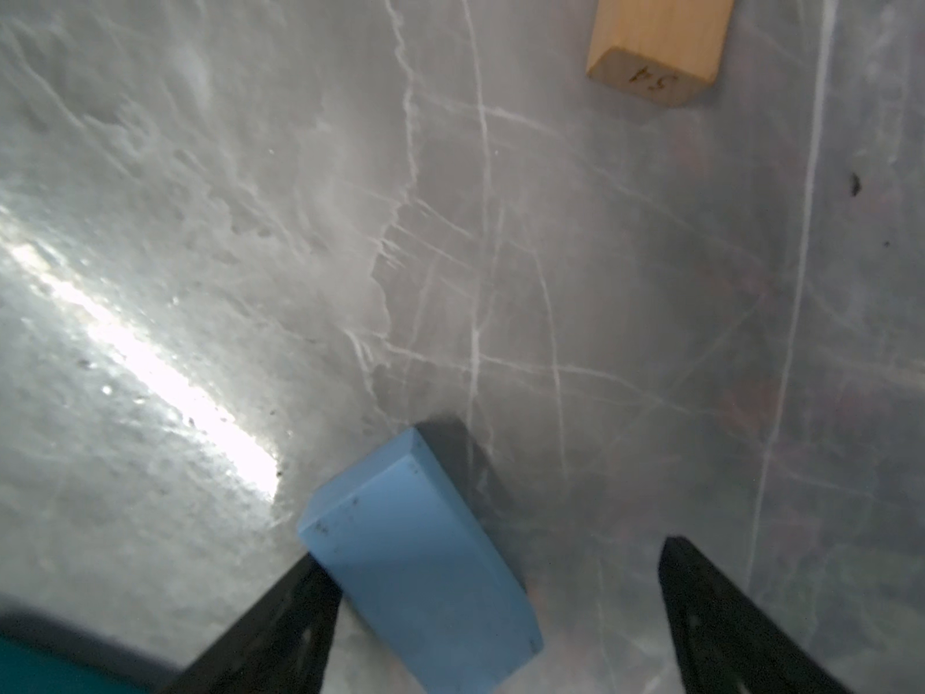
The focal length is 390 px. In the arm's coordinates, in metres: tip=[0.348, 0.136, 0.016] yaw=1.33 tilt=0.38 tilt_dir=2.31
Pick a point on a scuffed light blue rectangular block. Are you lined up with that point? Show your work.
Scuffed light blue rectangular block: at (389, 531)
Where the gripper would land: (498, 567)
Gap right in the image ≈ -0.026 m
Gap up in the image ≈ 0.016 m
Image right, in the arm's axes = (cos(yaw), sin(yaw)) = (cos(1.33), sin(1.33)) = (0.238, 0.971)
Image up, in the arm's axes = (-sin(yaw), cos(yaw)) = (-0.971, 0.238)
Move = gap right × image right + gap up × image up = -0.026 × (0.238, 0.971) + 0.016 × (-0.971, 0.238) = (-0.022, -0.021) m
Goal = tip + move = (0.348, 0.136) + (-0.022, -0.021) = (0.326, 0.115) m
Distance to move = √((-0.022)² + (-0.021)²) = 0.030 m
Lined up (within 0.02 m)? 0.030 ≥ 0.02, so no
